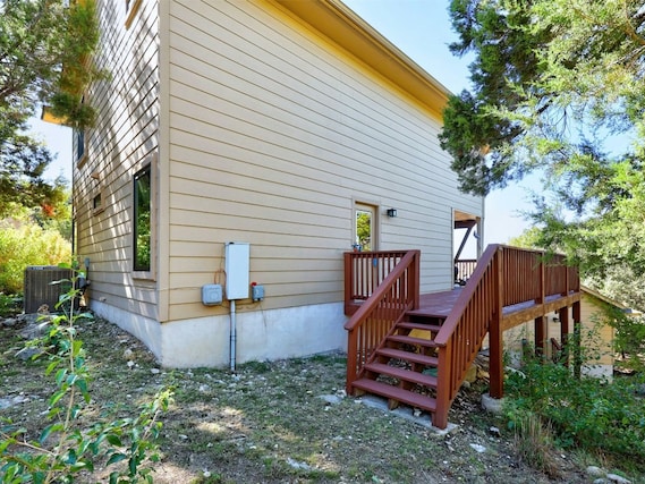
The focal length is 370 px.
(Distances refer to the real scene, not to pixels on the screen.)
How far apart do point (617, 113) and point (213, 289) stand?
4.48 metres

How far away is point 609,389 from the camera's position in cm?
430

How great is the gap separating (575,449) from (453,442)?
153 centimetres

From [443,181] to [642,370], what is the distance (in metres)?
6.60

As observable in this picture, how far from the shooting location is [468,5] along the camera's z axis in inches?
198

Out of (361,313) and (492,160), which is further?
(492,160)

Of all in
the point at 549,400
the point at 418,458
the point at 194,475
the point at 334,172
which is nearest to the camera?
the point at 194,475

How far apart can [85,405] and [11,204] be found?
28.2ft

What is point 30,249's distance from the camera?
9346mm

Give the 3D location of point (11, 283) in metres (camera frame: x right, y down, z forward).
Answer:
(-6.91, 0.94, 8.46)

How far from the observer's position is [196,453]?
2.63 meters

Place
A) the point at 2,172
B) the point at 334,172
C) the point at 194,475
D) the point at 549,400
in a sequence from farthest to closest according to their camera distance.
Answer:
1. the point at 2,172
2. the point at 334,172
3. the point at 549,400
4. the point at 194,475

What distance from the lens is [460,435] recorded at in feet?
10.8

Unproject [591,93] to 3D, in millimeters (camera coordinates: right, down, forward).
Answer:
(2285, -1262, 3046)

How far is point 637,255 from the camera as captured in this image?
8.73 feet

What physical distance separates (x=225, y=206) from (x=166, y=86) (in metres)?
1.53

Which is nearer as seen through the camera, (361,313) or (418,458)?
(418,458)

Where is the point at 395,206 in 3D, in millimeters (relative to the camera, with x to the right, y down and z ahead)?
(1543, -743, 7746)

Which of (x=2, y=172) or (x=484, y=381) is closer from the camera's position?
(x=484, y=381)

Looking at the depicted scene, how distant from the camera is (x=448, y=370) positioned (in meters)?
3.36

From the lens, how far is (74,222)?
931 cm

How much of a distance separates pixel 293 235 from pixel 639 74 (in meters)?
4.28

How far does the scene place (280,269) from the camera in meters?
5.42
